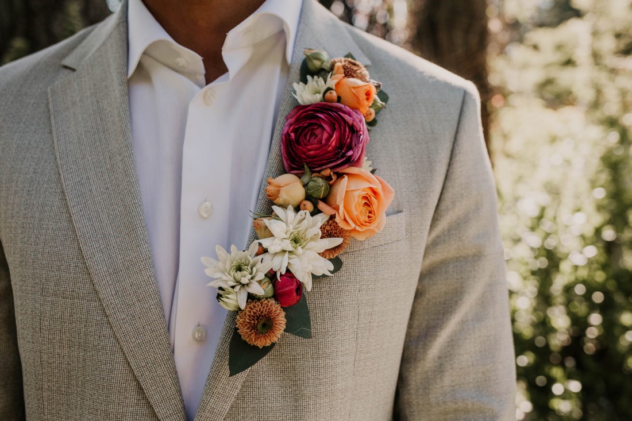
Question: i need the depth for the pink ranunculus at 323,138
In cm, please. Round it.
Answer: 53 cm

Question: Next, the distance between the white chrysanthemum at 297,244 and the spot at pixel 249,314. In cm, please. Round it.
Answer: 6 cm

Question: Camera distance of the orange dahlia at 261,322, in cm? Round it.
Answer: 50 cm

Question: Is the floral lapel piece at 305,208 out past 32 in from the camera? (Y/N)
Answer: N

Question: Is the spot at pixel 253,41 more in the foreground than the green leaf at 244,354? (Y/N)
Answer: N

